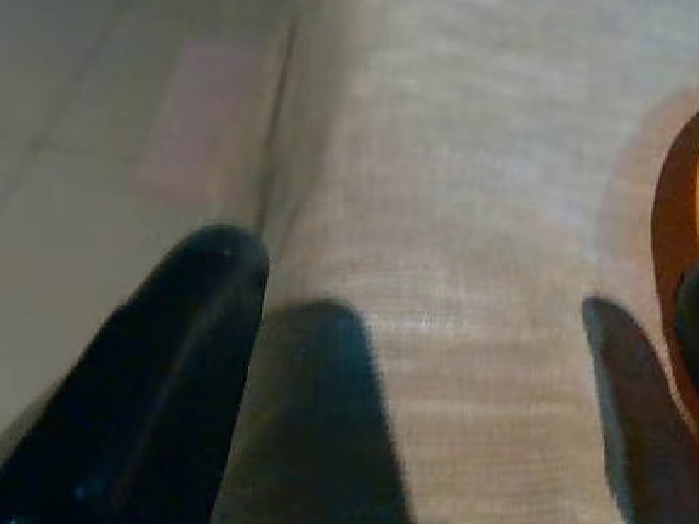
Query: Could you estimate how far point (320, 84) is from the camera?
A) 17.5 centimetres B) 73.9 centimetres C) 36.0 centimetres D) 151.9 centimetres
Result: A)
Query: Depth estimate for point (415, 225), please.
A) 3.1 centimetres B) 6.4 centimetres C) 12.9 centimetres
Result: C)
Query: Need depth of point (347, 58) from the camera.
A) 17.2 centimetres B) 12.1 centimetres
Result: A)
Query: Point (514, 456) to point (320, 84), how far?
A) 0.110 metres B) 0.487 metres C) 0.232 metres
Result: A)
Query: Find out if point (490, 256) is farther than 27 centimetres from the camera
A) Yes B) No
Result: B)
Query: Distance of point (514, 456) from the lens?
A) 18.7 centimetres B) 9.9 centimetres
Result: B)
